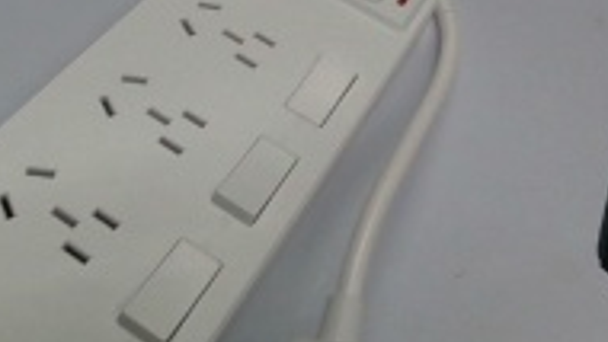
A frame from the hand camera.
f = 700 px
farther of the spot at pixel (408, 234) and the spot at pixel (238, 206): The spot at pixel (408, 234)
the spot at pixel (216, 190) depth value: 198 millimeters
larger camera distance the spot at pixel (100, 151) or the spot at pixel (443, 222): The spot at pixel (443, 222)
